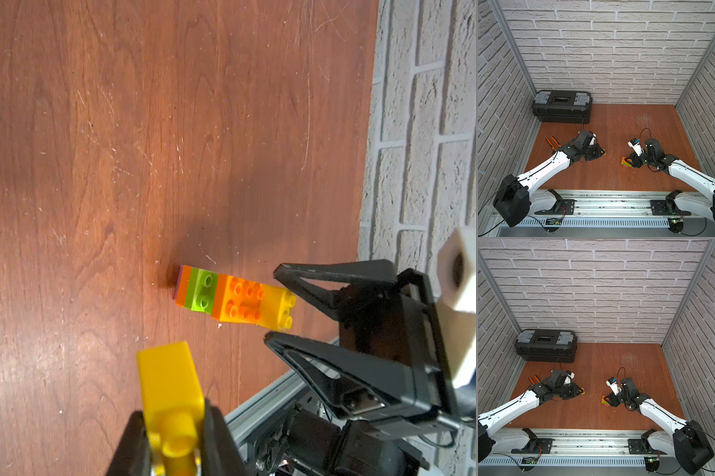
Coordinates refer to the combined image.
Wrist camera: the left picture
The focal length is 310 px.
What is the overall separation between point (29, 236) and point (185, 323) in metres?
0.161

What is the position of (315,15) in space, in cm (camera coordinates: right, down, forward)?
(9.6, -27.4, 44.2)

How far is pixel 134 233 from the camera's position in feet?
0.776

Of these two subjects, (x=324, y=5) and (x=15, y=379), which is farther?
(x=324, y=5)

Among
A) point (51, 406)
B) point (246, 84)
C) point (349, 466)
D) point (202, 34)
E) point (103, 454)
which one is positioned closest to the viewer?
point (51, 406)

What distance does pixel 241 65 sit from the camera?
326 mm

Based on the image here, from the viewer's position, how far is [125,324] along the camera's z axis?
0.779ft

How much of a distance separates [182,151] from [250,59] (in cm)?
13.7

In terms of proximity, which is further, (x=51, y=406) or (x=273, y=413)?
(x=273, y=413)

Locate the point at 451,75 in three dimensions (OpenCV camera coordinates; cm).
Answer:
(34.4, -25.3, 60.3)

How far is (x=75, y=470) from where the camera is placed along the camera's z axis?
0.696ft

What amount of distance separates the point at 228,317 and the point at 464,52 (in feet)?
2.009

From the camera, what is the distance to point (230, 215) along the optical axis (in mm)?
333

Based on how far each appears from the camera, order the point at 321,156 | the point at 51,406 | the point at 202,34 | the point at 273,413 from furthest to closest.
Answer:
the point at 321,156
the point at 273,413
the point at 202,34
the point at 51,406

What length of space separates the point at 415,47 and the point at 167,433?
2.408 feet

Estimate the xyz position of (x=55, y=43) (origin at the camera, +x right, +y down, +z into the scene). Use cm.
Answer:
(-11.4, -11.5, 17.8)

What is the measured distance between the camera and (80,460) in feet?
0.706

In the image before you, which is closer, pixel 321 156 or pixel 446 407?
pixel 446 407

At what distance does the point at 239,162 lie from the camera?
33.8 centimetres

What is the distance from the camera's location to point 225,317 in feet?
0.780

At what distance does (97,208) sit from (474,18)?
672 millimetres

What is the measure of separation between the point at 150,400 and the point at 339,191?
536mm

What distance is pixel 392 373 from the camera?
0.671ft
